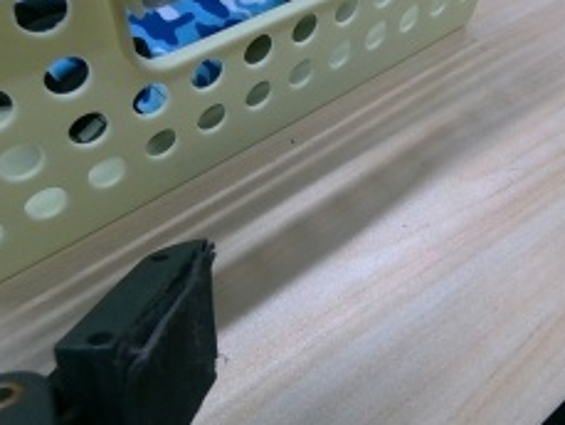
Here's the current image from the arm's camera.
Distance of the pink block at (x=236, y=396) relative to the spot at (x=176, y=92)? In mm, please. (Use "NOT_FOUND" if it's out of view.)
NOT_FOUND
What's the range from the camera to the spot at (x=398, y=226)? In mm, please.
153 millimetres
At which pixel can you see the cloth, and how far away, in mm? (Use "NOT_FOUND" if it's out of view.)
(x=228, y=3), 164 millimetres
